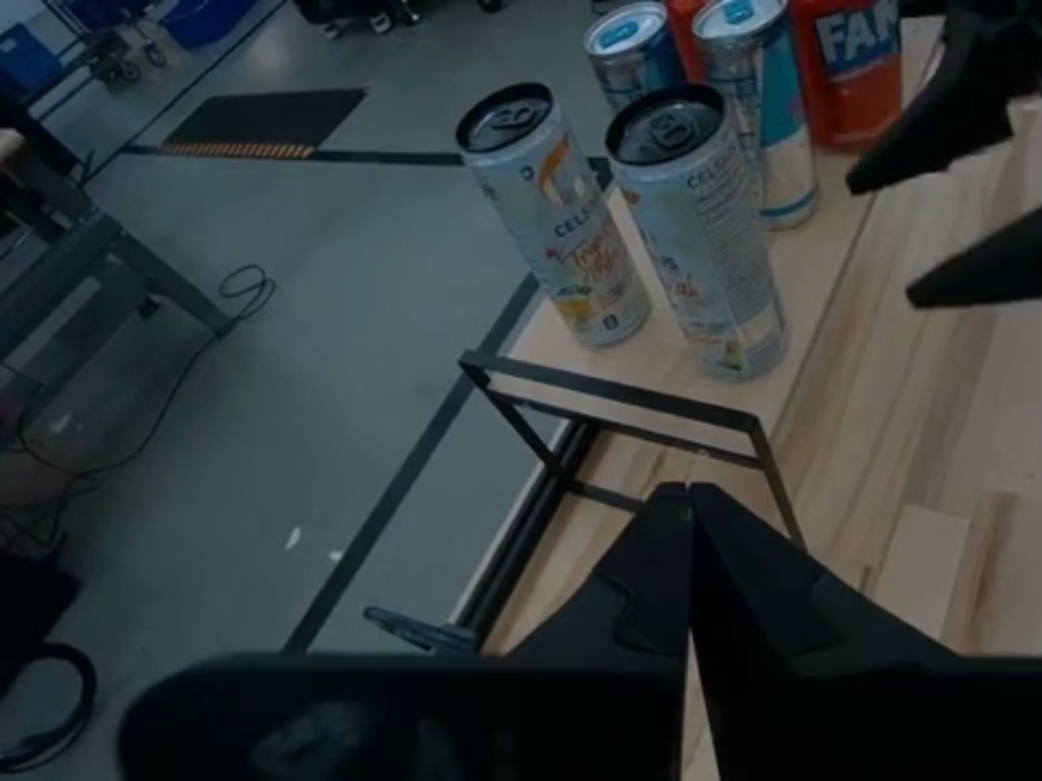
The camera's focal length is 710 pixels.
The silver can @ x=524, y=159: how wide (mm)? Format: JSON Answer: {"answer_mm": 51}
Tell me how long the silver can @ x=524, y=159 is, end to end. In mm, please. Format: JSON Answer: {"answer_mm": 157}
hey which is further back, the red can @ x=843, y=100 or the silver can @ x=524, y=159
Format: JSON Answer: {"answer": "red can"}
